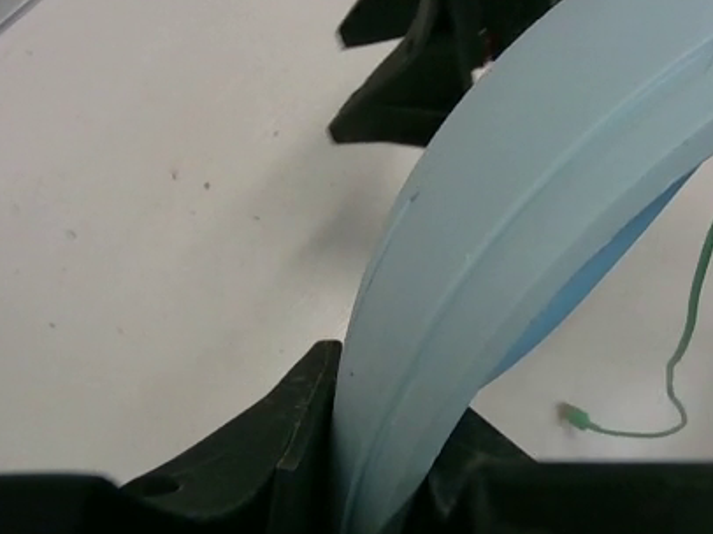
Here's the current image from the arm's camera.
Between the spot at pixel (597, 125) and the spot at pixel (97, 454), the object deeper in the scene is the spot at pixel (97, 454).
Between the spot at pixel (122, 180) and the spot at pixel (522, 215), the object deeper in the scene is the spot at pixel (122, 180).
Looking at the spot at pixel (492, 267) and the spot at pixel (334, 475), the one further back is the spot at pixel (334, 475).
